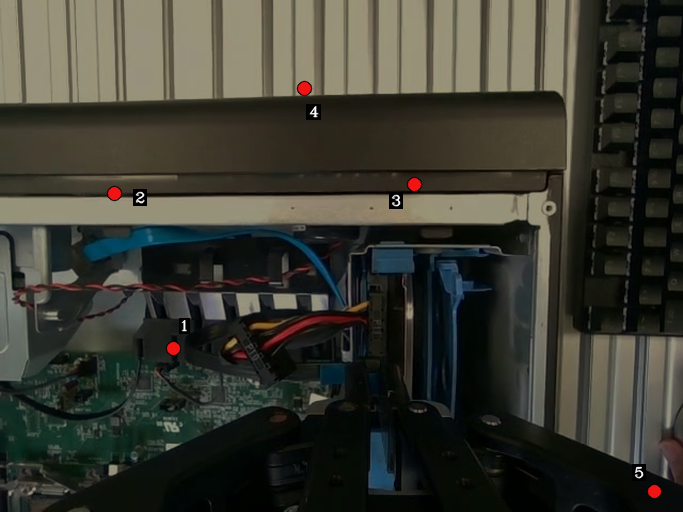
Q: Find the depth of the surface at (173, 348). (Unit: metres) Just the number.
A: 0.241
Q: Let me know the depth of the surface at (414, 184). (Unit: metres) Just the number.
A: 0.149
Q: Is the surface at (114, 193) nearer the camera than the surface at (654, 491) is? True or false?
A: False.
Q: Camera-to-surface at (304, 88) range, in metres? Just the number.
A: 0.325
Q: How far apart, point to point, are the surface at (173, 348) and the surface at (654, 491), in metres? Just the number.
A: 0.226
